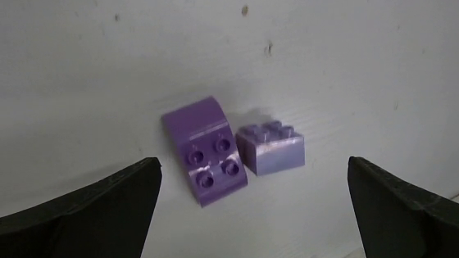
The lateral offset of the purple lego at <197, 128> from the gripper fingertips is 30 millimeters left.
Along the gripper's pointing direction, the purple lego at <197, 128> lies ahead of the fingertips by 30 millimeters.
